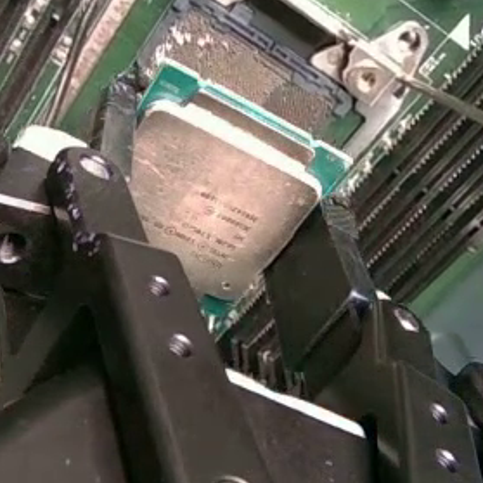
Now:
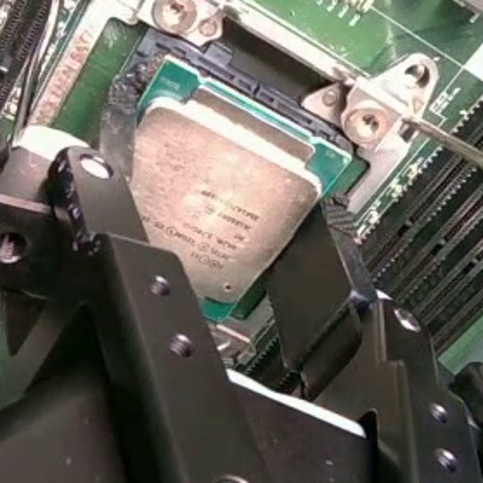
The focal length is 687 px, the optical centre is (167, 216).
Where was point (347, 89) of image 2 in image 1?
[349, 48]
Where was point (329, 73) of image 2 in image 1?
[336, 33]
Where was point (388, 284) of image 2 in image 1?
[376, 229]
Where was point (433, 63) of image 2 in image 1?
[424, 30]
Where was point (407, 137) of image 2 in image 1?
[399, 95]
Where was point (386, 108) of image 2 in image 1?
[383, 67]
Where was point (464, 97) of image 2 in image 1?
[449, 62]
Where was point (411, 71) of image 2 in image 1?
[404, 37]
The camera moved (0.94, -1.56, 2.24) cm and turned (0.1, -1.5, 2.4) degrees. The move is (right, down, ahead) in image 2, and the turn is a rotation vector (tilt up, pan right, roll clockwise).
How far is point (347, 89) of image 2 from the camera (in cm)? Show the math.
Same point in image 1: (349, 48)
Lens distortion: small
Corrected for the turn = (349, 48) rotated by (-0.1, 1.5, -2.4) degrees = (361, 40)
Disparity in y = 40 - 89 = -49 px
Pixels from centre = 40 - 216 = -176 px
Depth = (focal length * move down - pixels from centre * move ahead) / disparity = (687 * (-1.56) - (-176) * 2.24) / (-49) = (-1071.72 - (-394.24)) / (-49) = -677.48 / (-49) = 13.8 cm
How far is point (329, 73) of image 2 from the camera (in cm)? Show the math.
Same point in image 1: (336, 33)
Lens distortion: small
Corrected for the turn = (336, 33) rotated by (-0.1, 1.5, -2.4) degrees = (347, 26)
Disparity in y = 26 - 73 = -47 px
Pixels from centre = 26 - 216 = -190 px
Depth = (focal length * move down - pixels from centre * move ahead) / disparity = (687 * (-1.56) - (-190) * 2.24) / (-47) = (-1071.72 - (-425.6)) / (-47) = -646.12 / (-47) = 13.7 cm
